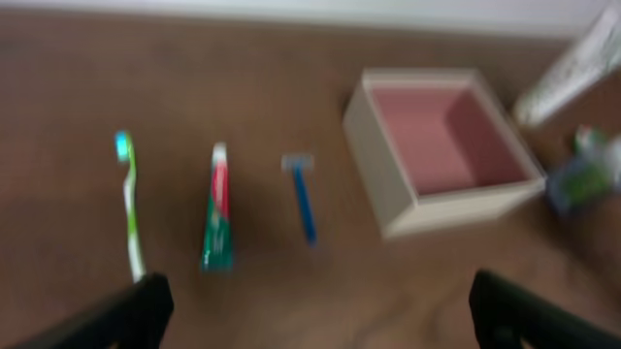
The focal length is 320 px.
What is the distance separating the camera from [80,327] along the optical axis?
61 millimetres

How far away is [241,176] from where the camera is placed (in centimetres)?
40.1

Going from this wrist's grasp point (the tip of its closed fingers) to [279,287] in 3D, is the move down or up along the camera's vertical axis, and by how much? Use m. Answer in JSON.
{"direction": "down", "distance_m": 0.088}

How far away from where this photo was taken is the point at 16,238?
312 millimetres

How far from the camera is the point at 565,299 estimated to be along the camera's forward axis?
408 millimetres

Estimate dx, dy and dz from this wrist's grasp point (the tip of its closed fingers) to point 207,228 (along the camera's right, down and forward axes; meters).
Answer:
(-0.116, 0.025, 0.252)

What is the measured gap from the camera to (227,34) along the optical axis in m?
0.538

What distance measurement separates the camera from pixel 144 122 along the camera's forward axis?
0.413 metres

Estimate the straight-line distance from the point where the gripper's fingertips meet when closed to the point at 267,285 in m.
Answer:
0.264

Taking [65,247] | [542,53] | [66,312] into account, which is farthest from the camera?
[542,53]

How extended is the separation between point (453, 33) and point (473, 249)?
511 millimetres

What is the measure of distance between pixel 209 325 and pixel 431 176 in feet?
1.148

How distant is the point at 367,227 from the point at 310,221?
0.246 feet

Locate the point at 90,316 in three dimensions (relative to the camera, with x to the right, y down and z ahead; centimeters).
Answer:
(-4.6, 2.9, 6.5)

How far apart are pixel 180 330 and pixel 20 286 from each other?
0.504ft

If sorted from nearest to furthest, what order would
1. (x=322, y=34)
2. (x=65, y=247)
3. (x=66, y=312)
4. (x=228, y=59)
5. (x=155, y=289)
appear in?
(x=155, y=289), (x=66, y=312), (x=65, y=247), (x=228, y=59), (x=322, y=34)

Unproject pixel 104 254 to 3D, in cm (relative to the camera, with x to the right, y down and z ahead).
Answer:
(-21.5, 8.2, 32.1)

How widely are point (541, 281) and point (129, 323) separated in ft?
1.635

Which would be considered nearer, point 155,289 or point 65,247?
point 155,289

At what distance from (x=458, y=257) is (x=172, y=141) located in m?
0.401

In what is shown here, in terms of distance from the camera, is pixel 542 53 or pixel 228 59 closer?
pixel 228 59

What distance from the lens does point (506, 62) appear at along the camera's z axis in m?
0.682

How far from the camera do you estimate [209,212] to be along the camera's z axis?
0.353 m

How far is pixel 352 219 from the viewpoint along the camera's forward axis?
1.324ft

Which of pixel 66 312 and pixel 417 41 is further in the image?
pixel 417 41

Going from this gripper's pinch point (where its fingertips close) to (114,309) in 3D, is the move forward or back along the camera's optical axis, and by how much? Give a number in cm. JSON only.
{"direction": "back", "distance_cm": 2.6}

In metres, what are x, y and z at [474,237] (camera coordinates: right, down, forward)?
(0.221, 0.086, 0.428)
